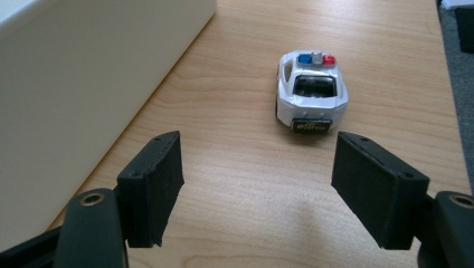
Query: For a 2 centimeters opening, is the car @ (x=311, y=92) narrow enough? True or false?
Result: false
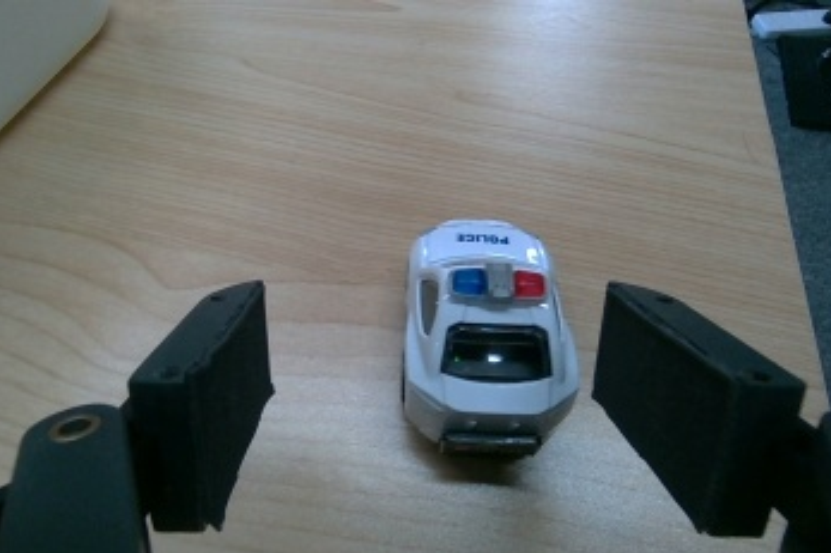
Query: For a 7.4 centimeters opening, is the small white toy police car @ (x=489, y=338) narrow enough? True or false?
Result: true
